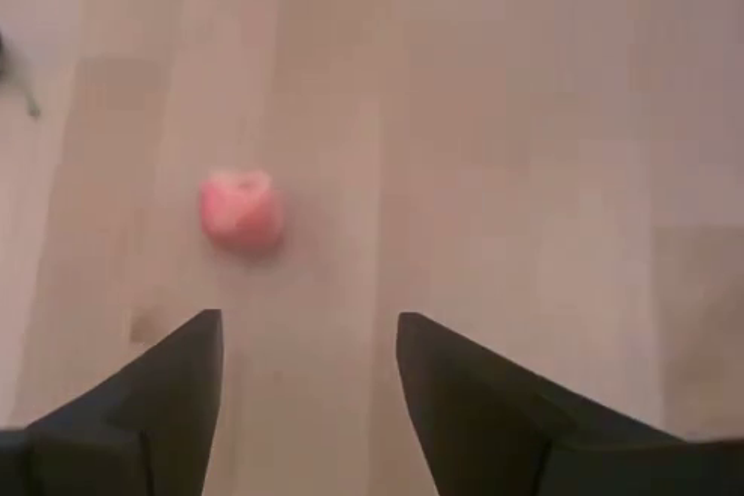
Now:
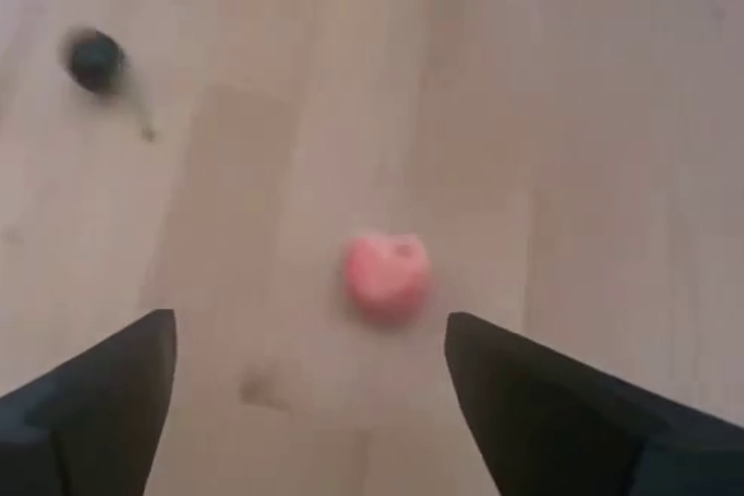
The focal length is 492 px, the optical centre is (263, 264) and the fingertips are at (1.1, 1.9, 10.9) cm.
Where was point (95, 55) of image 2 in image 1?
out of view
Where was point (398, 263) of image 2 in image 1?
[239, 197]
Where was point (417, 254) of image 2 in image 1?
[260, 187]
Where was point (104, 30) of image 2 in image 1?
out of view
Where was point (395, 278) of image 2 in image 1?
[238, 211]
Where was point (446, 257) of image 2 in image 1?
[299, 184]
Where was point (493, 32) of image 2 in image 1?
out of view
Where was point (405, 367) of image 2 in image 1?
[269, 291]
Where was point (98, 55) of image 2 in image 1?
out of view
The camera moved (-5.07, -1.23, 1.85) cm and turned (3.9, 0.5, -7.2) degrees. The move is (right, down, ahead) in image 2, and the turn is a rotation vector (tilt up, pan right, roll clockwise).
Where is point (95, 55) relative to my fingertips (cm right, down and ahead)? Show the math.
In image 1: out of view, so can't triangulate
Depth by eye ≈ 21.0 cm
Right of the camera = (x − centre x) × depth / focal length = (95 − 263) × 21.0 / 492 = -7.2 cm
Down from the camera = (y − centre y) × depth / focal length = (55 − 264) × 21.0 / 492 = -8.9 cm
Offset = (right, down, depth) − fingertips = (-7.2, -8.9, 21.0) − (1.1, 1.9, 10.9) = (-8.3, -10.8, 10.1) cm
Would the fingertips close on that exact spot? no
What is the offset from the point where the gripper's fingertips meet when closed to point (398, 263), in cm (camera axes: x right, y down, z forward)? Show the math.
In image 1: (239, 197)
Lens distortion: small
Corrected for the turn = (239, 197) rotated by (-3.9, -0.5, 7.2) degrees = (241, 228)
Disparity in x = 241 − 398 = -157 px
Pixels from centre = 241 − 263 = -22 px
Depth = (focal length × move right − pixels from centre × move ahead) / disparity = (492 × (-5.07) − (-22) × 1.85) / (-157) = (-2494.44 − (-40.7)) / (-157) = -2453.74 / (-157) = 15.6 cm
Right of the camera = (x − centre x) × depth / focal length = (398 − 263) × 15.6 / 492 = 4.3 cm
Down from the camera = (y − centre y) × depth / focal length = (263 − 264) × 15.6 / 492 = 0.0 cm
Offset = (right, down, depth) − fingertips = (4.3, 0.0, 15.6) − (1.1, 1.9, 10.9) = (3.2, -1.9, 4.7) cm
Would the fingertips close on that exact spot? no
